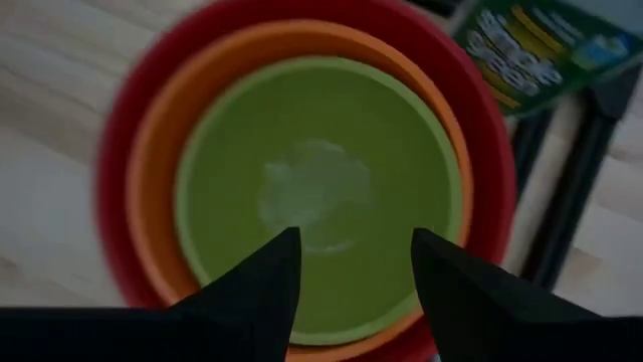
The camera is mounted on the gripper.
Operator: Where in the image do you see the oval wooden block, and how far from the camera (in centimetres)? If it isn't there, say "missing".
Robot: missing
Operator: I'd like the distance from the camera to the lime green bowl seen at (316, 191). Measure in centimetres. No need to be exact. Number only. If it isn't there, say "missing".
Robot: 27
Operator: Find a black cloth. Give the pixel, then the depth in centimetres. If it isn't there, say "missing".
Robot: missing
Operator: Can you see an orange bowl? Yes or no?
Robot: Yes.
Operator: How far away does the spot at pixel (377, 106) sit from the point where this was shot, in centimetres? No need to be exact. Number only.
Robot: 23
